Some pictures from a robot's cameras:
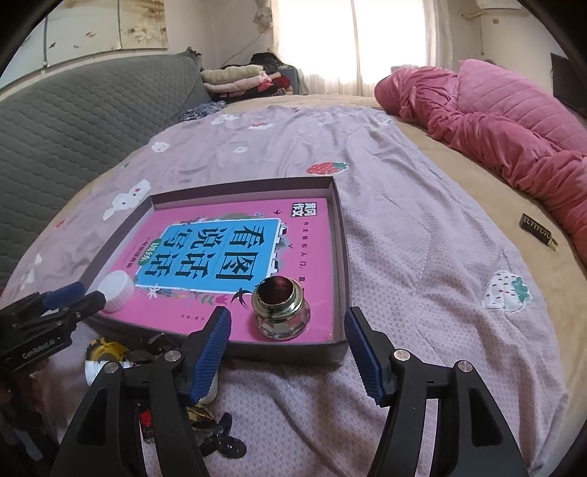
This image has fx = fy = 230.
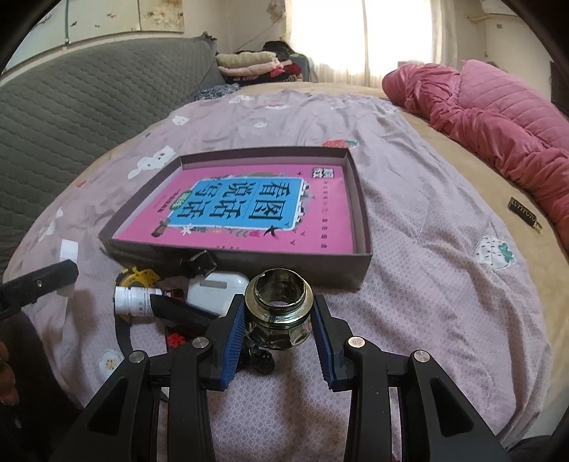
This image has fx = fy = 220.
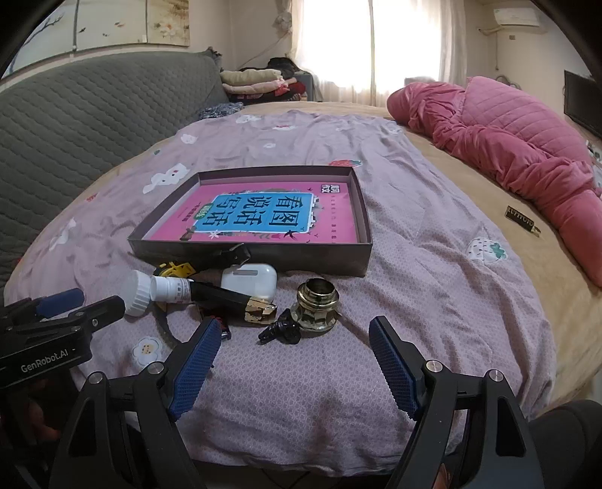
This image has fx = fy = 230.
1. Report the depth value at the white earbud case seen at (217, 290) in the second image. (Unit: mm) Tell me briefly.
It's about 172 millimetres away.
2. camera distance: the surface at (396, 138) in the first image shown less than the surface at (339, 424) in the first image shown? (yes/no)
No
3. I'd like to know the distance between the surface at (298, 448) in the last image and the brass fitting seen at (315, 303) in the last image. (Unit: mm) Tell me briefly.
roughly 120 millimetres
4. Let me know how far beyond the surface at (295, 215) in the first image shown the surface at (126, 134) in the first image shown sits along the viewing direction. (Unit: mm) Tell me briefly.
475 millimetres more distance.
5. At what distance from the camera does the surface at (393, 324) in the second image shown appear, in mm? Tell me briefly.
It's about 140 millimetres away.
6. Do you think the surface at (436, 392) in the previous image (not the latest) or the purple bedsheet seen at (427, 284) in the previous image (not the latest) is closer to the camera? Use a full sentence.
It's the surface at (436, 392) in the previous image (not the latest).
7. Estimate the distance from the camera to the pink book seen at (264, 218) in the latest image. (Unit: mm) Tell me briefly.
Roughly 313 millimetres.
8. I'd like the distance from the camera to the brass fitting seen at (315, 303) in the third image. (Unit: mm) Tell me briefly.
Its depth is about 186 millimetres.
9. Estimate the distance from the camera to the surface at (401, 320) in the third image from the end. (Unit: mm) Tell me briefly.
155 millimetres from the camera.
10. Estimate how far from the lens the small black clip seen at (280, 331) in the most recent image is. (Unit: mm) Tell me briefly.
Somewhere near 192 millimetres.
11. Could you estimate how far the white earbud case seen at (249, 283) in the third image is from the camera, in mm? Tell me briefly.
Around 223 millimetres.
